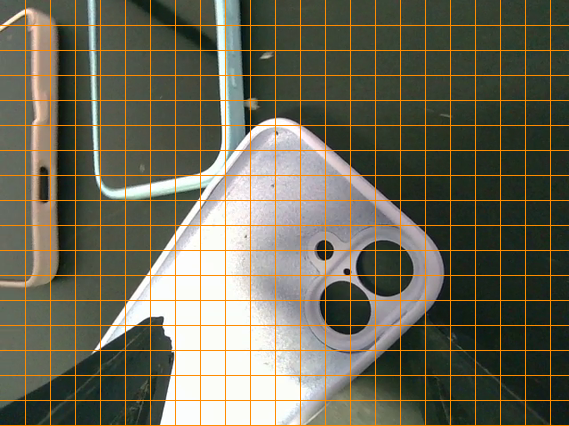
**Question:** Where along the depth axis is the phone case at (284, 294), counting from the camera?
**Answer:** About 11.6 cm from the camera.

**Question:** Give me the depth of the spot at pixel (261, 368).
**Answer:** Approximately 12.0 cm.

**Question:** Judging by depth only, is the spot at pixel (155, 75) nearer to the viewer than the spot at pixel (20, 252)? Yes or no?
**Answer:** Yes

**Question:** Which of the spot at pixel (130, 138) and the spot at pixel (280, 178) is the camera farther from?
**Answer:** The spot at pixel (130, 138) is farther.

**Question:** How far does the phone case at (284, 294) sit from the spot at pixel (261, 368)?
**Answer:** The distance is about 2.8 cm.

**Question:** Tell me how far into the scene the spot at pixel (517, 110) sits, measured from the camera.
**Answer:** The camera is 8.7 cm from the spot at pixel (517, 110).

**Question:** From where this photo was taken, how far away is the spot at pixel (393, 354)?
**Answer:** Approximately 10.1 cm.

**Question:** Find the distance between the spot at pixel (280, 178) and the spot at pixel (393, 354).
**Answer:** Straight line: 6.4 cm.

